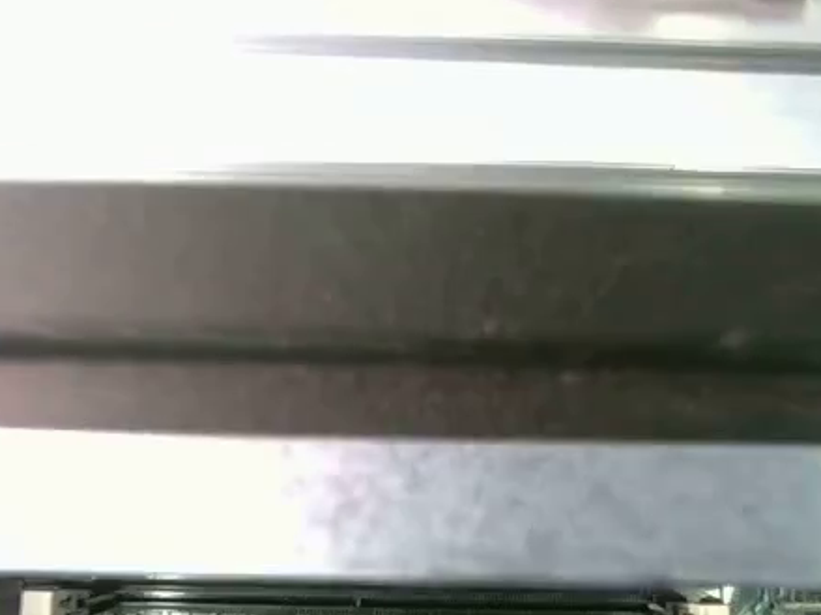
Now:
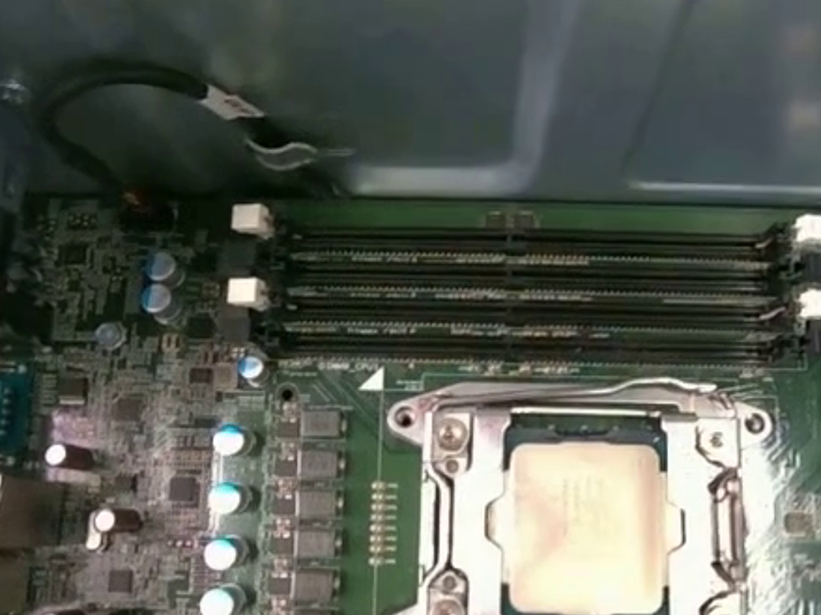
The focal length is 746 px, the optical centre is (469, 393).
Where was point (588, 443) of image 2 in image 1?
out of view
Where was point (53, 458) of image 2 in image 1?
out of view
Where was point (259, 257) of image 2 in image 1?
hidden
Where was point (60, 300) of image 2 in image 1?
out of view
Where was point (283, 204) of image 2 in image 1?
hidden
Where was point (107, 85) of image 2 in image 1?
out of view
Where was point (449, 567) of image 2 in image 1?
out of view
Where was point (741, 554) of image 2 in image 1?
out of view
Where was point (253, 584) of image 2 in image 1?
out of view
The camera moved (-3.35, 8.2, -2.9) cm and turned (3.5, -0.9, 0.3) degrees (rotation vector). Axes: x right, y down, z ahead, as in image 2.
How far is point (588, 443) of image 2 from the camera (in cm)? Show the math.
In image 1: out of view, so can't triangulate
Depth by eye: about 19.1 cm
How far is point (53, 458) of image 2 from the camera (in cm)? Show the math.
In image 1: out of view, so can't triangulate
Depth by eye: about 18.5 cm
